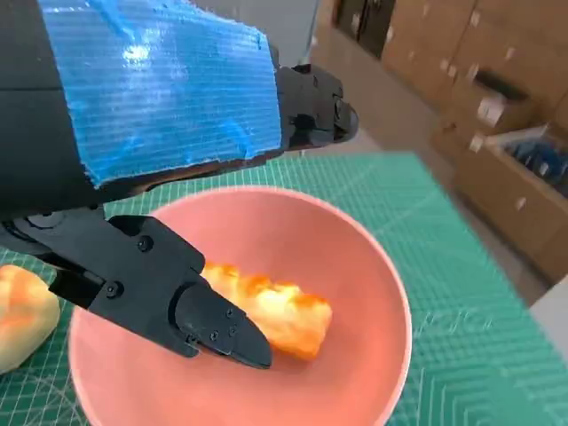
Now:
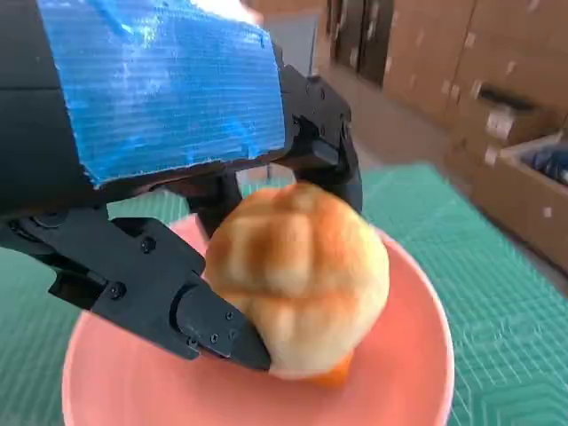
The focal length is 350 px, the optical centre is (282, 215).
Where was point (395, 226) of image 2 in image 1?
[376, 214]
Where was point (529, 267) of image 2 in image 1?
[491, 263]
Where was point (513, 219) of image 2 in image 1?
[489, 206]
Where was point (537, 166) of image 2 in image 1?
[519, 156]
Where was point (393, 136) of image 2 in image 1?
[385, 111]
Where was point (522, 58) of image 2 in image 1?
[521, 45]
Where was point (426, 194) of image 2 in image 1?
[409, 185]
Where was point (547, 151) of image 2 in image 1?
[530, 142]
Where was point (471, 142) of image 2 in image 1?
[460, 126]
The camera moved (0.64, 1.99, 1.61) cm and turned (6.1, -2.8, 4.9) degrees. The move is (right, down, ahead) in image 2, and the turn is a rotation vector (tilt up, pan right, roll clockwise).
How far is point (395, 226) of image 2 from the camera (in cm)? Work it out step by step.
Same point in image 1: (376, 214)
Lens distortion: small
Without the rotation = (376, 214) rotated by (-6.1, 2.8, -4.9) degrees = (396, 243)
Shift in y = 243 - 226 = 17 px
Pixels from centre = 243 - 215 = 28 px
Depth = (focal length * move down - pixels from centre * move ahead) / shift = (350 * 1.99 - 28 * 1.61) / 17 = (696.5 - 45.08) / 17 = 651.42 / 17 = 38.3 cm
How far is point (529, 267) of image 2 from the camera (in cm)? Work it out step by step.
Same point in image 1: (491, 263)
Lens distortion: small
Without the rotation = (491, 263) rotated by (-6.1, 2.8, -4.9) degrees = (524, 284)
Shift in y = 284 - 267 = 17 px
Pixels from centre = 284 - 215 = 69 px
Depth = (focal length * move down - pixels from centre * move ahead) / shift = (350 * 1.99 - 69 * 1.61) / 17 = (696.5 - 111.09) / 17 = 585.41 / 17 = 34.4 cm
